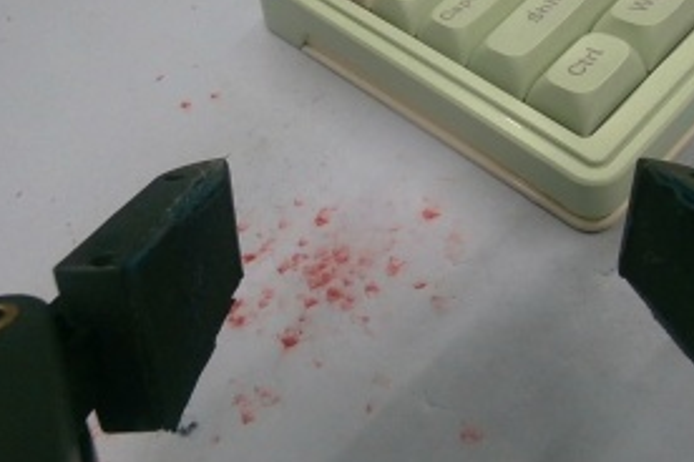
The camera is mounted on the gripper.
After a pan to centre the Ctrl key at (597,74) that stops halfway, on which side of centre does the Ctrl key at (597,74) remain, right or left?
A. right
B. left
A. right
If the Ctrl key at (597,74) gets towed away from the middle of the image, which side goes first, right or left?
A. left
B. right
B. right
